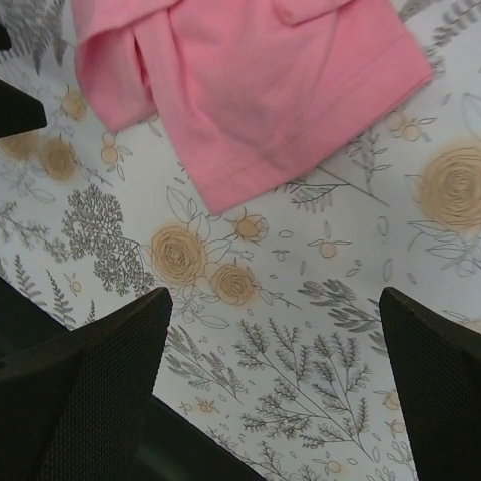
The left/right displacement of the pink shirt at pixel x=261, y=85 relative to the tool tip is 7 millimeters to the left.
In the pointing direction, the distance still to close between the jaws and the pink shirt is 99 millimeters.
